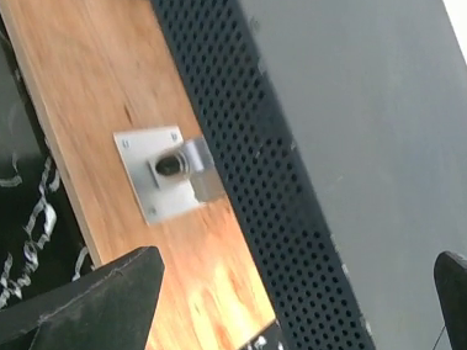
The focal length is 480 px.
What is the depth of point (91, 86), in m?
0.488
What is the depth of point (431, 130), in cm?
35.6
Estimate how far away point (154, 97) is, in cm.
56.2
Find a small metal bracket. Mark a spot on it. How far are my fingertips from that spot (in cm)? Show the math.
Where the fingertips would meet: at (297, 260), depth ≈ 14.9 cm
Small metal bracket: at (176, 190), depth ≈ 54.4 cm
Ahead = object depth − fingertip depth = 54.4 − 14.9 = 39.5 cm
Right of the fingertips ≈ -14.2 cm
Down from the fingertips ≈ -2.8 cm
Total distance = √(ahead² + right² + down²) = √(39.5² + (-14.2)² + (-2.8)²) = 42.1 cm
